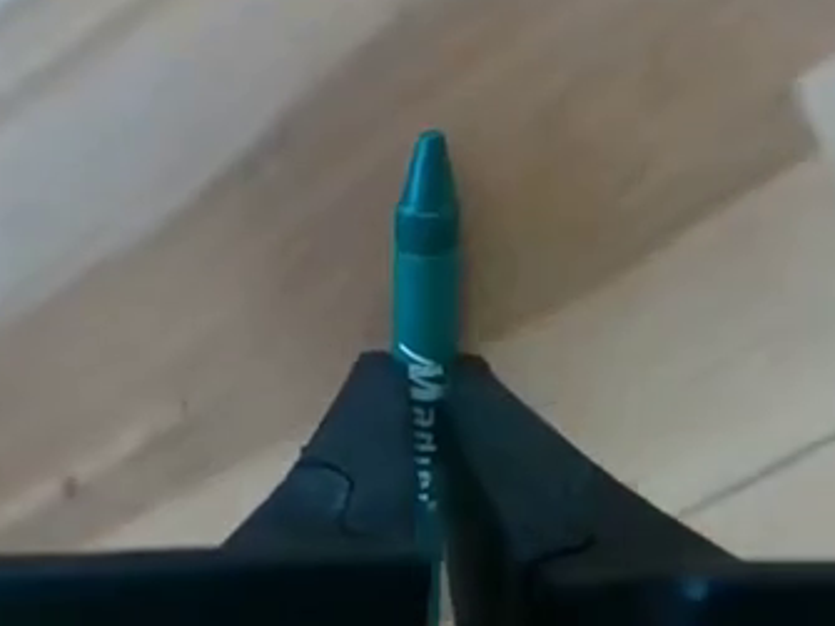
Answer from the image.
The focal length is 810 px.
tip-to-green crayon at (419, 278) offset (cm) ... left 0.4; up 2.1; back 0.8
